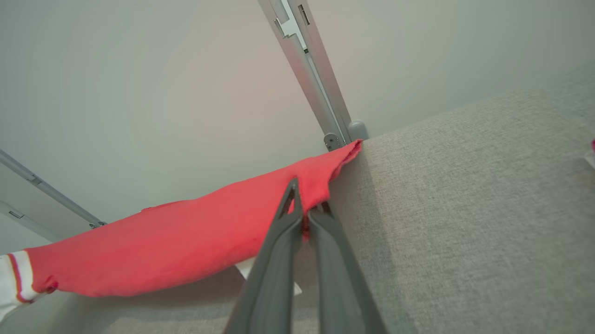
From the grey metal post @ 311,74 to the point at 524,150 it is 40 cm.
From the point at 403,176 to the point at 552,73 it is 51 cm.
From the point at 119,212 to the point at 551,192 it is 110 cm.
